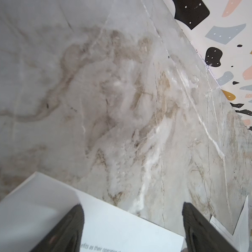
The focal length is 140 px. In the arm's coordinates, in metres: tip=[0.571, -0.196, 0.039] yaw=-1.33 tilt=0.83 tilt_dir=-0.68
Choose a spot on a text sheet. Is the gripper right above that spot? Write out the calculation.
Text sheet: pixel (119, 225)
Spot straight below the gripper: (109, 200)
Offset right in the picture: about 0.010 m
Offset up in the picture: about -0.023 m
Picture right, in the arm's axes = (cos(yaw), sin(yaw)) = (cos(-1.33), sin(-1.33)) = (0.238, -0.971)
Picture up, in the arm's axes = (-sin(yaw), cos(yaw)) = (0.971, 0.238)
Move = offset right * picture right + offset up * picture up = 0.010 * (0.238, -0.971) + (-0.023) * (0.971, 0.238) = (-0.020, -0.015) m
Target = tip + move = (0.571, -0.196) + (-0.020, -0.015) = (0.551, -0.211) m
Distance to move = sqrt((-0.020)^2 + (-0.015)^2) = 0.025 m
Lined up (within 0.02 m)? 0.025 >= 0.02, so no
